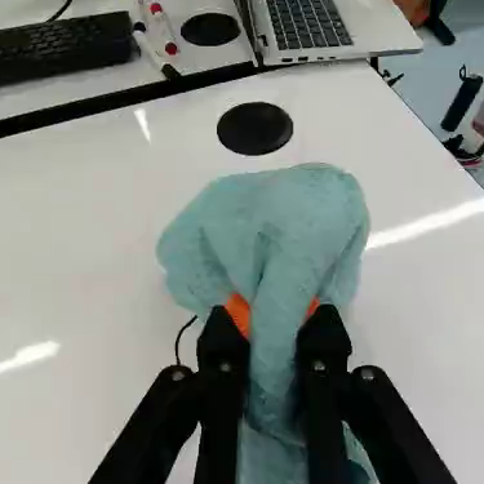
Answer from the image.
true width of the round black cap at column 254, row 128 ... 9.0 cm
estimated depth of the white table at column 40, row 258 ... 28.5 cm
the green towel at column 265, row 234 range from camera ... 13.2 cm
